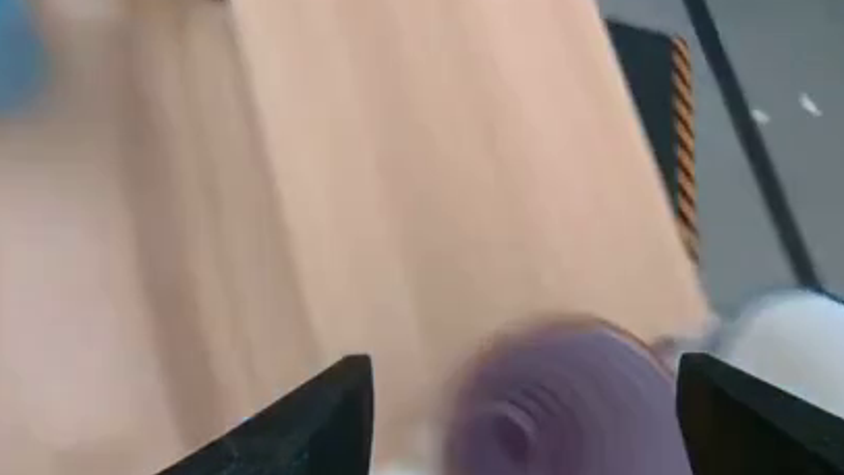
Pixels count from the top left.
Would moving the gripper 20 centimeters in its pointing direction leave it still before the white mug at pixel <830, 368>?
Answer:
No.
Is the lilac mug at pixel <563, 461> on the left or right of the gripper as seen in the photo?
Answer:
right
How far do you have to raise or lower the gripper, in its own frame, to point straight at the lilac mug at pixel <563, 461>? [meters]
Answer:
0.106 down
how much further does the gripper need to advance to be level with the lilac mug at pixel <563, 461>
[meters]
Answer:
0.119
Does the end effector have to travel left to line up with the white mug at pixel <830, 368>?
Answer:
No.
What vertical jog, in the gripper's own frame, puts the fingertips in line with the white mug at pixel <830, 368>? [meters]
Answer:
0.061 down
